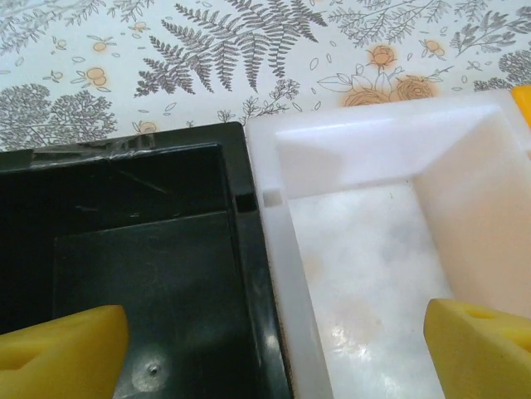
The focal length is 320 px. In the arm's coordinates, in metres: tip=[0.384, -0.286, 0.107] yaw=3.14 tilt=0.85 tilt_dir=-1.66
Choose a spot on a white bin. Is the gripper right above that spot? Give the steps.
White bin: at (402, 199)
Going straight down, the gripper lands at: (271, 320)
Error right in the picture ≈ 0.092 m
Error up in the picture ≈ 0.073 m
Picture right, in the arm's axes = (cos(yaw), sin(yaw)) = (cos(3.14), sin(3.14)) = (-1.000, 0.002)
Picture up, in the arm's axes = (-sin(yaw), cos(yaw)) = (-0.002, -1.000)
Move = error right * picture right + error up * picture up = 0.092 * (-1.000, 0.002) + 0.073 * (-0.002, -1.000) = (-0.092, -0.073) m
Target = tip + move = (0.384, -0.286) + (-0.092, -0.073) = (0.292, -0.359) m
Distance to move = sqrt((-0.092)^2 + (-0.073)^2) = 0.117 m
Lined up (within 0.02 m)? 0.117 >= 0.02, so no
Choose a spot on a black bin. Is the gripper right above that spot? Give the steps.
Black bin: at (143, 224)
Going straight down, the gripper lands at: (271, 320)
Error right in the picture ≈ -0.067 m
Error up in the picture ≈ 0.056 m
Picture right, in the arm's axes = (cos(yaw), sin(yaw)) = (cos(3.14), sin(3.14)) = (-1.000, 0.002)
Picture up, in the arm's axes = (-sin(yaw), cos(yaw)) = (-0.002, -1.000)
Move = error right * picture right + error up * picture up = -0.067 * (-1.000, 0.002) + 0.056 * (-0.002, -1.000) = (0.067, -0.056) m
Target = tip + move = (0.384, -0.286) + (0.067, -0.056) = (0.451, -0.342) m
Distance to move = sqrt(0.067^2 + (-0.056)^2) = 0.087 m
Lined up (within 0.02 m)? 0.087 >= 0.02, so no
